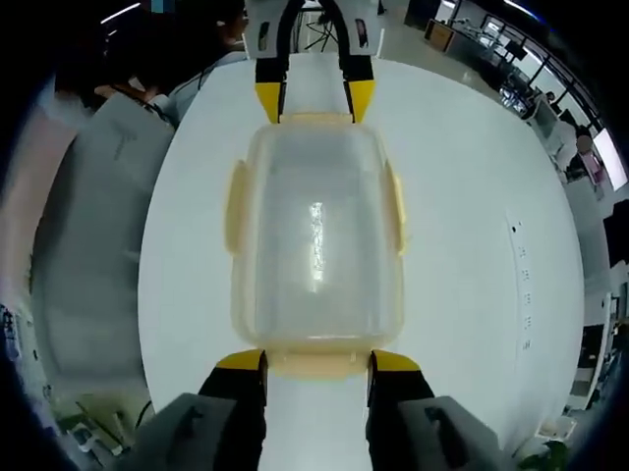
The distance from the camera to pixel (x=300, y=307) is 16.7 cm.
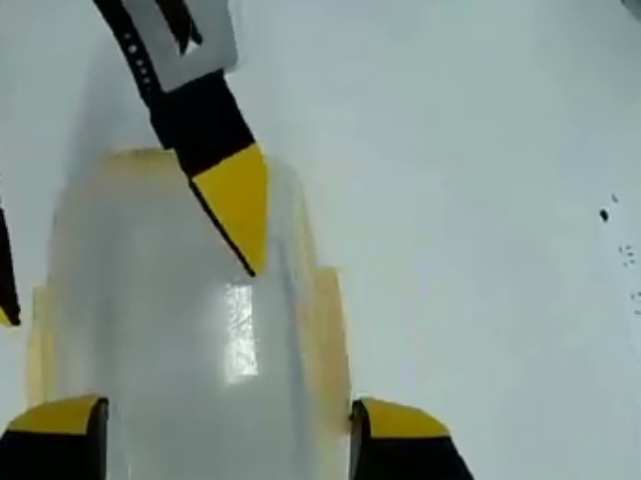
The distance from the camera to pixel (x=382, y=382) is 20.8 cm.
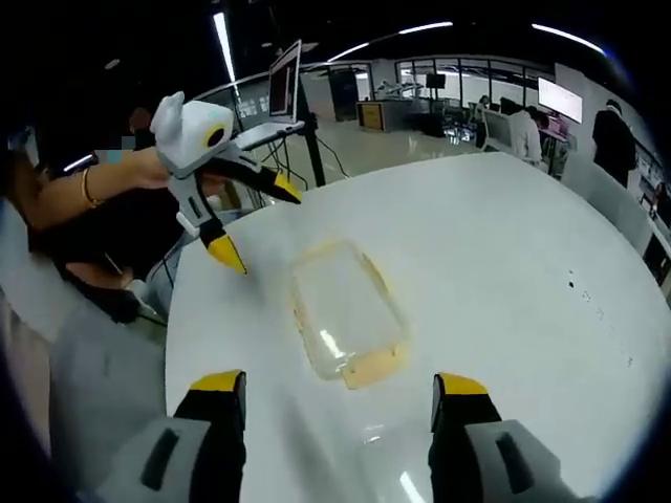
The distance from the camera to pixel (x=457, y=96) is 342.0 cm.
